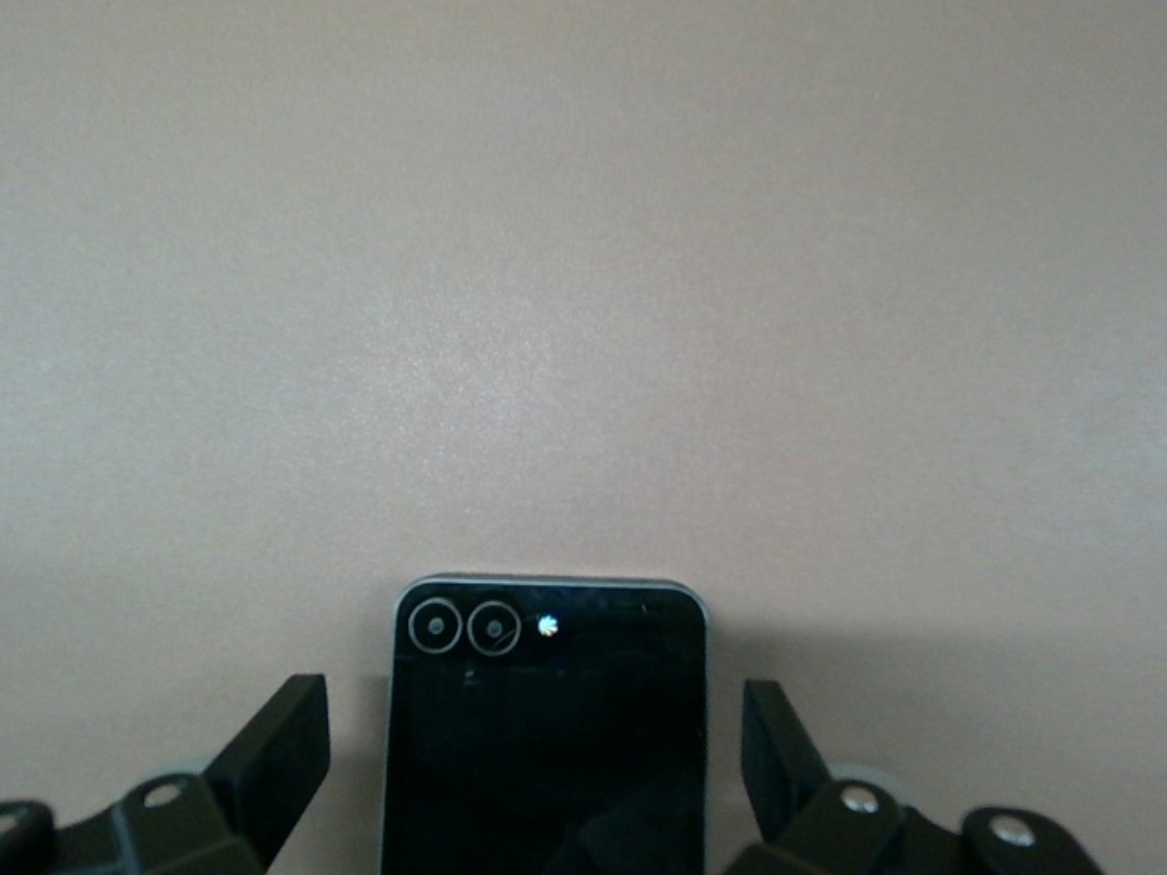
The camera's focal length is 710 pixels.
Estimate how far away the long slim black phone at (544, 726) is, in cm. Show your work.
Physical size ≈ 7.2 cm
Edges: (390, 724), (705, 730)
Apparent size = √((705 - 390)² + (730 - 724)²) = 315 px
Depth = focal length × physical size / apparent size = 710 × 7.2 / 315 = 16.2 cm
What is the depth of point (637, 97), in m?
0.191
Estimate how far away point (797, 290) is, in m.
0.184
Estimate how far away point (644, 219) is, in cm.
18.7
